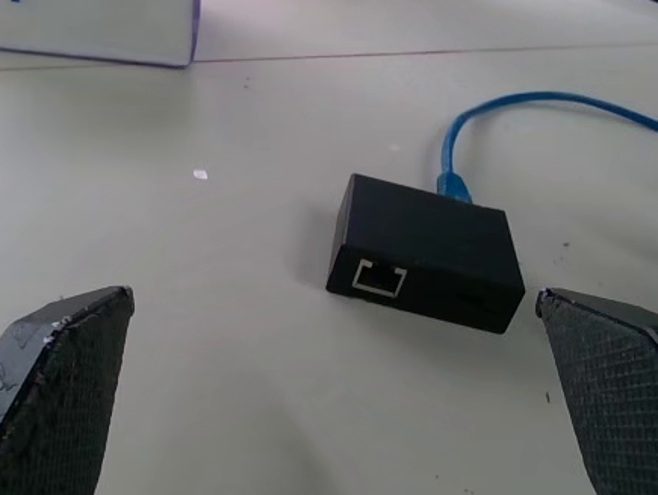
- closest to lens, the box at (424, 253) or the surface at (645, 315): surface at (645, 315)
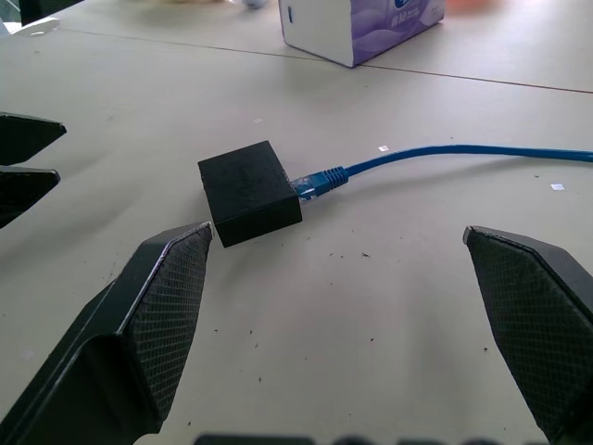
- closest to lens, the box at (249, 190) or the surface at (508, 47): box at (249, 190)
